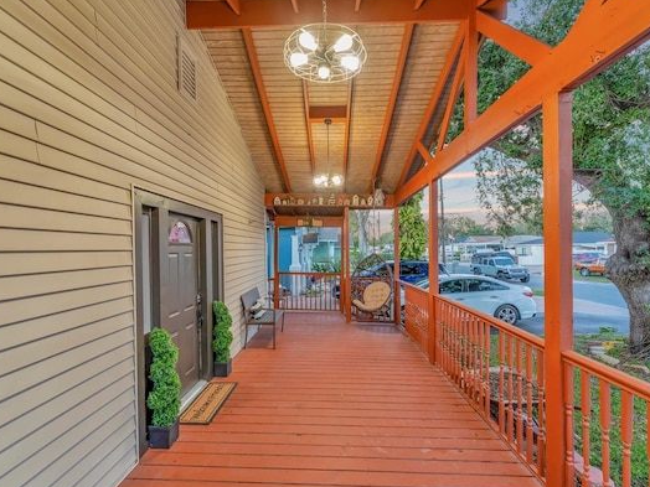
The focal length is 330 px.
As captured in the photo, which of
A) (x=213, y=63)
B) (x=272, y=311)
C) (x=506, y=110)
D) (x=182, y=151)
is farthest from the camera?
(x=272, y=311)

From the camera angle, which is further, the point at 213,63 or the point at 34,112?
the point at 213,63

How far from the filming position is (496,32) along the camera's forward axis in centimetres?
297

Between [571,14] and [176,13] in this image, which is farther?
[571,14]

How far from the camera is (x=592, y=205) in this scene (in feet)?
16.8

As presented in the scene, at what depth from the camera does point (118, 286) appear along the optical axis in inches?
88.3

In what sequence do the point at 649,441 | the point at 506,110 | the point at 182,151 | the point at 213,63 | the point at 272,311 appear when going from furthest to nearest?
the point at 272,311 > the point at 213,63 > the point at 182,151 > the point at 506,110 > the point at 649,441

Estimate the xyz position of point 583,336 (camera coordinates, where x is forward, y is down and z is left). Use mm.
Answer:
(6322, 1799, -4982)

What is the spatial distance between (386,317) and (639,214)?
14.7 ft

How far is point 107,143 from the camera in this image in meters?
2.16

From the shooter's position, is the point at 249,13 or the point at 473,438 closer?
the point at 473,438

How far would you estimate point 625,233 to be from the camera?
5046 mm

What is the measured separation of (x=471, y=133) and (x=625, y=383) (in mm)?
2524

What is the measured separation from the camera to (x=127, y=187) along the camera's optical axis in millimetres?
2364

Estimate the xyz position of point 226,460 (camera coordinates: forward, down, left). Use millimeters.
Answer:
(2423, 1640, 747)

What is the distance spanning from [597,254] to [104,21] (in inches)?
490

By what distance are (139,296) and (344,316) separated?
5.63 metres

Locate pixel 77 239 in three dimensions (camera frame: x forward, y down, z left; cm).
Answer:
(187, -2, 143)

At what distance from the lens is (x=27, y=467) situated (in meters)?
1.51

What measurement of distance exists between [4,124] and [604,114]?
20.5 ft

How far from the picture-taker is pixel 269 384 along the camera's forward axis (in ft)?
12.4

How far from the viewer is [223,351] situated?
4058 mm

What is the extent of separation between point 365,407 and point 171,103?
11.6ft
